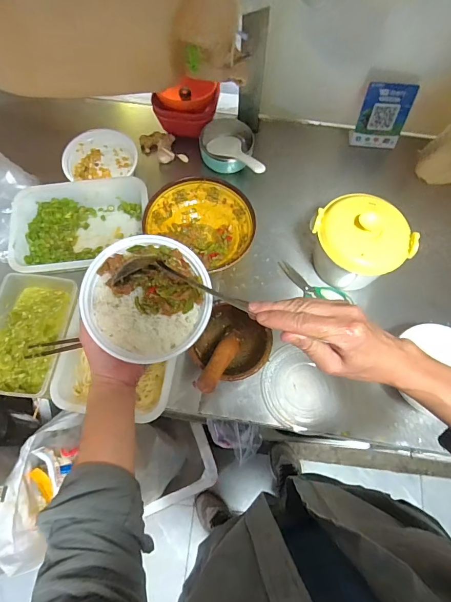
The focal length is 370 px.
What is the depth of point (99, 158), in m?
0.865
